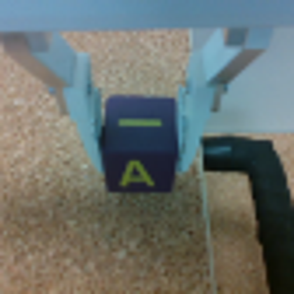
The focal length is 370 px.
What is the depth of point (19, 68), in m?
0.302
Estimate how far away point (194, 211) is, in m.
0.207
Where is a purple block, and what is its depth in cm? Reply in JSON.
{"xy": [141, 141], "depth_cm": 18.2}
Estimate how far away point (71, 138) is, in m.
0.248
